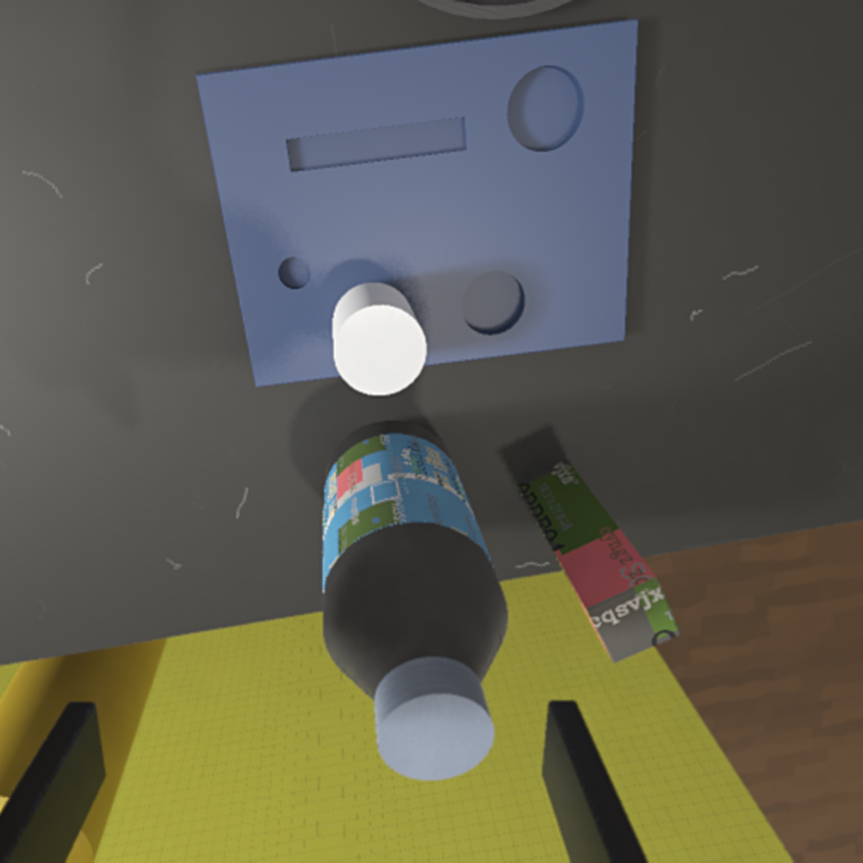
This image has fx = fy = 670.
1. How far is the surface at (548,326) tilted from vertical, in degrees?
90
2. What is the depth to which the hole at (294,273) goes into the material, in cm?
0.4
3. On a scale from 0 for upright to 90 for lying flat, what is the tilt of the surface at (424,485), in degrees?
0
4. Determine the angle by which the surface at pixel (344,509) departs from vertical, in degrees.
0
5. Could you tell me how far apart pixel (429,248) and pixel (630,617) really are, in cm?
15.0
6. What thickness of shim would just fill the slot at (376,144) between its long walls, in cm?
1.1
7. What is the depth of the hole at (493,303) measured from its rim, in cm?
0.7
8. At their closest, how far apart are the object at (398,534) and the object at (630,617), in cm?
2.9
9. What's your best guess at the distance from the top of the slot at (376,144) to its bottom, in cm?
0.4
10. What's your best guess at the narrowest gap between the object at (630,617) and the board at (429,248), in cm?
5.5
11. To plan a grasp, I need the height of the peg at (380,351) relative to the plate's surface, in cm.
4.0
